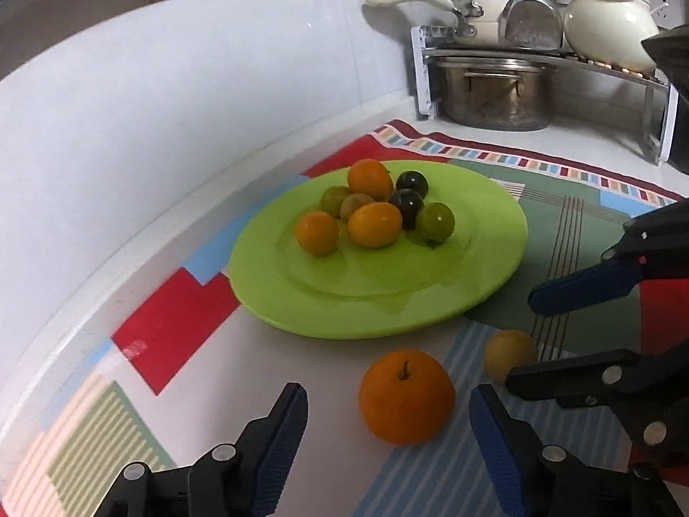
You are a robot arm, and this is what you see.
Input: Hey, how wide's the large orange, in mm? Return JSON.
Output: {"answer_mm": 38}
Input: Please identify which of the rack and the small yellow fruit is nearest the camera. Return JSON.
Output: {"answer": "small yellow fruit"}
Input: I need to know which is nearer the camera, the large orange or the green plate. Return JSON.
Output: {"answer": "large orange"}
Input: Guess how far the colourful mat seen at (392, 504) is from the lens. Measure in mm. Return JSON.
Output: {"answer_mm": 117}
